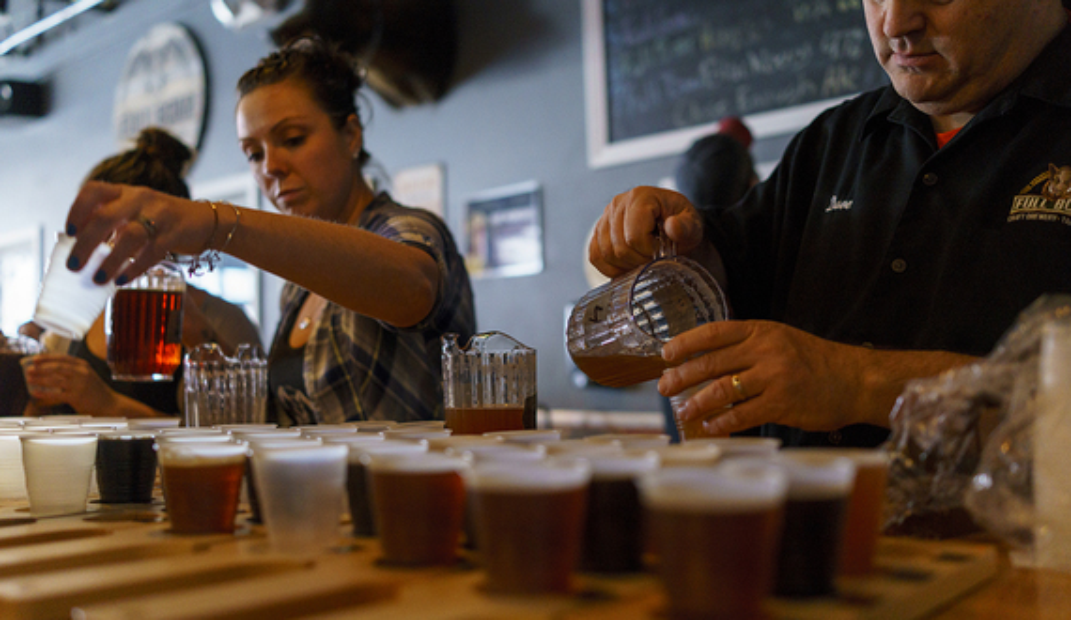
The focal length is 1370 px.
The white plastic cup at (301,495) has a depth from the camera of 1.03 meters.
Measured from the camera, the surface at (68,316) is 1.69 meters away.
In camera coordinates, the glass pitcher at (641,318) has a depth of 1.38 meters.
The white plastic cup at (301,495) lies at a distance from the glass pitcher at (641,318) of about 0.47 meters.
The surface at (570,485) is at a depth of 0.92 meters.
